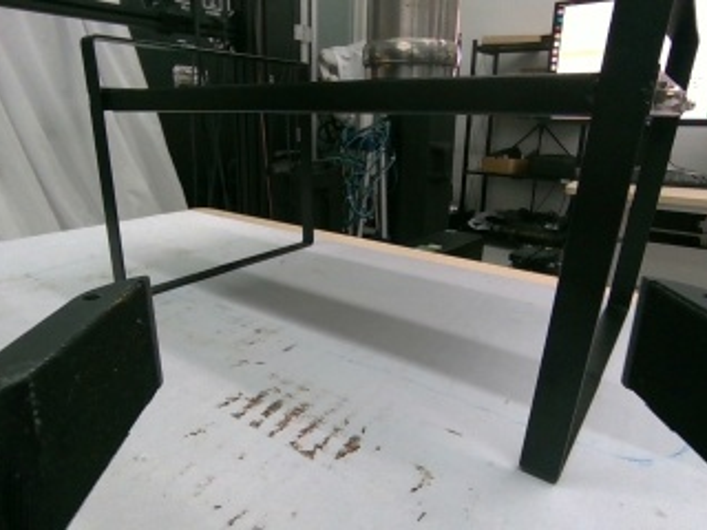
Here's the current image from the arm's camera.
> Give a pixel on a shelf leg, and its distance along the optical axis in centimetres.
(595, 246), 15 cm
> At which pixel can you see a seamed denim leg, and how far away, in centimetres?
I can't spot any seamed denim leg.
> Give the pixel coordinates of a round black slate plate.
No round black slate plate in view, so I can't say.
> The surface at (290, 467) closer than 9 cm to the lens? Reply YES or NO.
NO
